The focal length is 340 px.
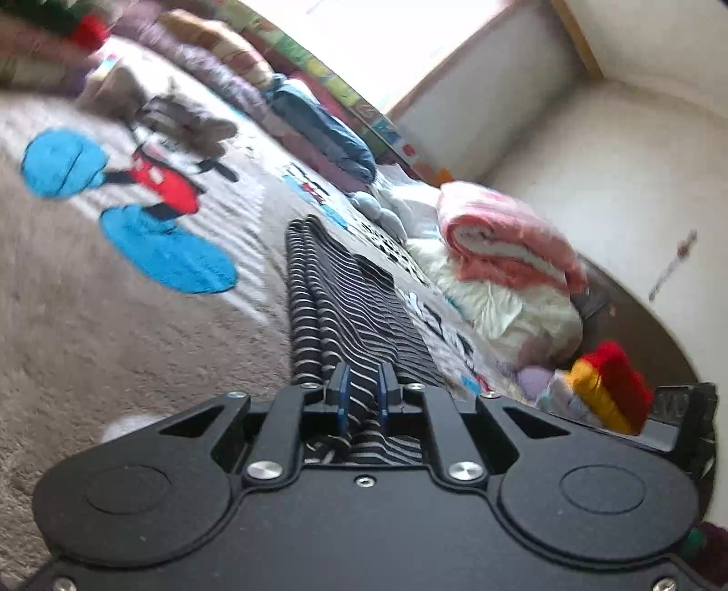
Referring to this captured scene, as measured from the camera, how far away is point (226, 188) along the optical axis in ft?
1.179

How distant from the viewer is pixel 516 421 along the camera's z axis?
0.267ft

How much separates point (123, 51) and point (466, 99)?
68.57 inches

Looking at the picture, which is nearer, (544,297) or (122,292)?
(122,292)

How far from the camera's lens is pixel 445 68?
1538 millimetres

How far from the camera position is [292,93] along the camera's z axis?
3.485 ft

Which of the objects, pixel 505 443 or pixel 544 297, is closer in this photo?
pixel 505 443

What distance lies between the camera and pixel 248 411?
0.086 metres

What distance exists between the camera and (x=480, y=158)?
1932mm

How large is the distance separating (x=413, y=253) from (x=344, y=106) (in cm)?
90.3

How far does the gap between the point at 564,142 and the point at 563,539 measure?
220.2 centimetres

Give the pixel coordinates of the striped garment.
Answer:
(346, 300)

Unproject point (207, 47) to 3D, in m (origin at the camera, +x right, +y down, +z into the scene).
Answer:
(-0.586, -0.903, 0.903)

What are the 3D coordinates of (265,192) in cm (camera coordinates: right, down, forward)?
(-14.6, -14.6, 46.5)

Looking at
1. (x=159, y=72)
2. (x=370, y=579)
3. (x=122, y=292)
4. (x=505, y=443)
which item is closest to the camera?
(x=370, y=579)

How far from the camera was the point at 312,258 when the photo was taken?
336mm

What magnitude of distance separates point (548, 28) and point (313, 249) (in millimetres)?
2346

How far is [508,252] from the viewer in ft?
3.408

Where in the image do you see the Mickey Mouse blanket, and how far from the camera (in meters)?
(137, 282), 0.155 meters
